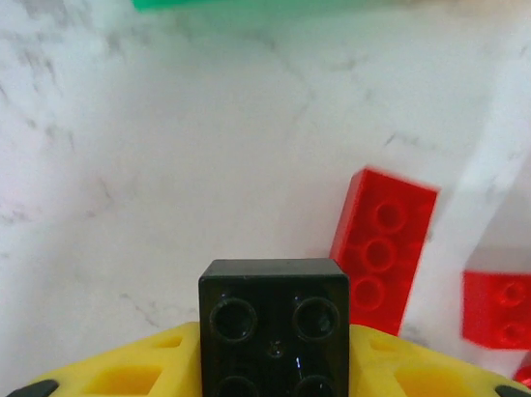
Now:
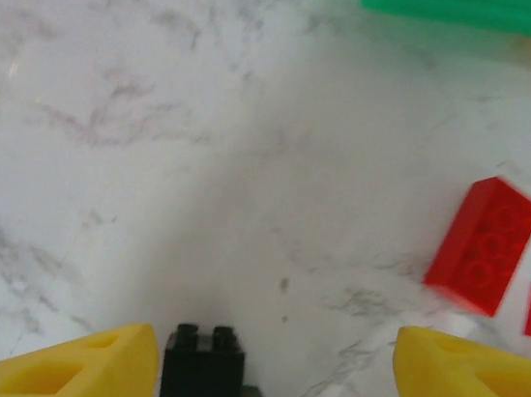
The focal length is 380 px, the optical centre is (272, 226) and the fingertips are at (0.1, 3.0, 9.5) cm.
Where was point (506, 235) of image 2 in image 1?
[394, 236]
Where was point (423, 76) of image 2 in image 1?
[265, 62]
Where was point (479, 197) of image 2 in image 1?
[352, 197]
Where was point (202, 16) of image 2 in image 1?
out of view
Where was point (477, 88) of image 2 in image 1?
[338, 54]
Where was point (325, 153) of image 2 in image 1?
[163, 191]
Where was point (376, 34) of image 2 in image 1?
[195, 28]
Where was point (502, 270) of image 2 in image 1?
[398, 281]
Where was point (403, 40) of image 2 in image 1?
[231, 23]
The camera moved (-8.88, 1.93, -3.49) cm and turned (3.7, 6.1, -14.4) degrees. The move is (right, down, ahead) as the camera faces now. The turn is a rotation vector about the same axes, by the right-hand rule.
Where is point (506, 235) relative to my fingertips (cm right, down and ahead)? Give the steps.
Same point in image 1: (394, 236)
Lens distortion: small
With the camera's turn undone = (394, 236) rotated by (-3.7, -6.1, 14.4) degrees = (343, 284)
Disparity in x = 343 - 506 = -163 px
Pixels from centre = 343 - 272 = 71 px
Depth = (focal length · move right - pixels from centre · move ahead) / disparity = (380 · (-8.88) - 71 · (-3.49)) / (-163) = (-3374.4 - (-247.79)) / (-163) = -3126.61 / (-163) = 19.2 cm
Right of the camera = (x - centre x) · depth / focal length = (506 - 272) · 19.2 / 380 = 11.8 cm
Down from the camera = (y - centre y) · depth / focal length = (235 - 226) · 19.2 / 380 = 0.5 cm
Offset = (right, down, depth) - fingertips = (11.8, 0.5, 19.2) - (0.1, 3.0, 9.5) = (11.7, -2.5, 9.7) cm
Between the fingers? no
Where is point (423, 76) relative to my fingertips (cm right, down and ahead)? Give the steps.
Same point in image 1: (265, 62)
Lens distortion: small
With the camera's turn undone = (265, 62) rotated by (-3.7, -6.1, 14.4) degrees = (263, 88)
Disparity in x = 263 - 423 = -160 px
Pixels from centre = 263 - 272 = -9 px
Depth = (focal length · move right - pixels from centre · move ahead) / disparity = (380 · (-8.88) - (-9) · (-3.49)) / (-160) = (-3374.4 - 31.41) / (-160) = -3405.81 / (-160) = 21.3 cm
Right of the camera = (x - centre x) · depth / focal length = (423 - 272) · 21.3 / 380 = 8.5 cm
Down from the camera = (y - centre y) · depth / focal length = (76 - 226) · 21.3 / 380 = -8.4 cm
Offset = (right, down, depth) - fingertips = (8.5, -8.4, 21.3) - (0.1, 3.0, 9.5) = (8.4, -11.4, 11.8) cm
Between the fingers? no
